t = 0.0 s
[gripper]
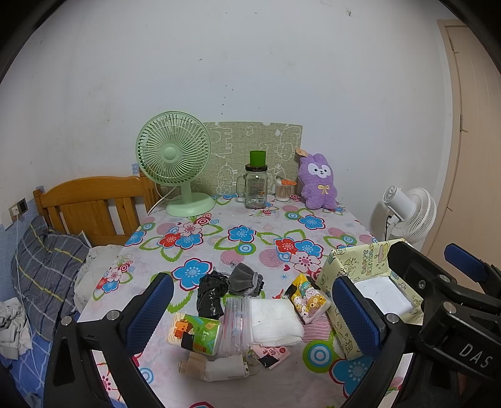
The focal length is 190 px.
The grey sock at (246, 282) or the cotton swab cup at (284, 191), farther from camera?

the cotton swab cup

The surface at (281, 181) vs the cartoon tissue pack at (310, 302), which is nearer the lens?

the cartoon tissue pack at (310, 302)

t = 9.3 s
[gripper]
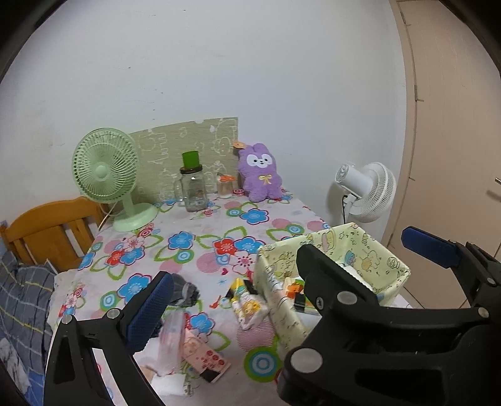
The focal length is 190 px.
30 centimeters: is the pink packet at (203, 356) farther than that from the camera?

no

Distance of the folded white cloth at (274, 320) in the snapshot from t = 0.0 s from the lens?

about 24.4 centimeters

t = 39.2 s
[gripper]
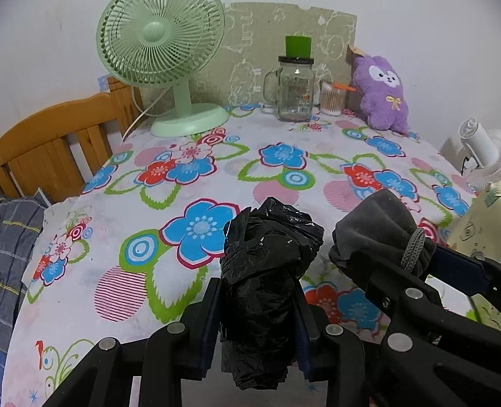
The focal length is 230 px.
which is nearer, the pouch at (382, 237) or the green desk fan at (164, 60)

the pouch

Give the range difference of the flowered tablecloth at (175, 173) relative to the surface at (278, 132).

about -9.7 centimeters

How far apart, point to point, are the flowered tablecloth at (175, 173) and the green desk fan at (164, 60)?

about 18.8 centimeters

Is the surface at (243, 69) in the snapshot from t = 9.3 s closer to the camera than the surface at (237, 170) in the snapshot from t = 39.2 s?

no

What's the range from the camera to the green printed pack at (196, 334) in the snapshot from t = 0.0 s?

about 22.1 centimeters

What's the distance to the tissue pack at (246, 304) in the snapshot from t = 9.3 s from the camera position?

about 25.0 centimeters

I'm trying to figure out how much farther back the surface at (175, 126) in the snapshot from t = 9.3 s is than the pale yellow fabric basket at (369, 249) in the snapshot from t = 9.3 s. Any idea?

about 29.6 centimeters

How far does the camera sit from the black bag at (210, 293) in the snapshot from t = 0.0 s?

about 28.1 centimeters

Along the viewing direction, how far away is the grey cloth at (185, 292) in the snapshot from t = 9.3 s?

about 27.9 centimeters

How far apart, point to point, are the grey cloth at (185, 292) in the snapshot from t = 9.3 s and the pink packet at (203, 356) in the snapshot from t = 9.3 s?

about 10.8 centimeters

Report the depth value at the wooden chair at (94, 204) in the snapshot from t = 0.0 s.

about 66.9 centimeters

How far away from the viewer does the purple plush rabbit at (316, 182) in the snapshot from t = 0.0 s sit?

about 62.9 centimeters

